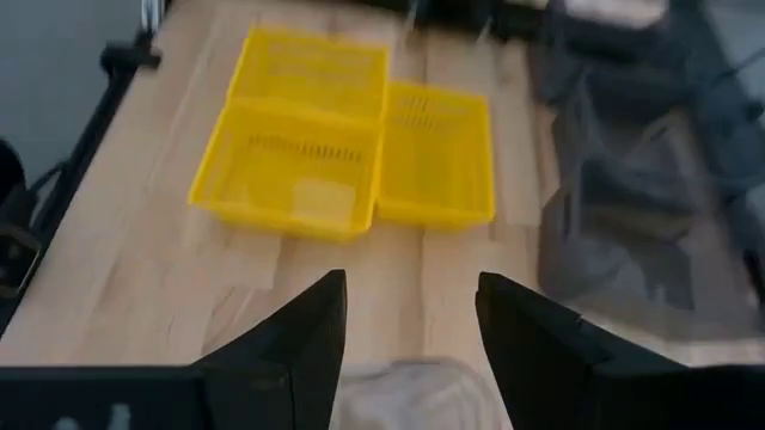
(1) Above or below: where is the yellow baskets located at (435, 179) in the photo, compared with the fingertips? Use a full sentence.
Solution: The yellow baskets located at (435, 179) appears above the fingertips in the photo.
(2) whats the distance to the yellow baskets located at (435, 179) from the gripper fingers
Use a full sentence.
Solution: The Euclidean distance from the gripper fingertips to the yellow baskets located at (435, 179) is 0.334m.
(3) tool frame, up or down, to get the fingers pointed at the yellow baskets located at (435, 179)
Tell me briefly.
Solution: The gripper should go down.
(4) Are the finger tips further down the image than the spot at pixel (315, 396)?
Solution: No.
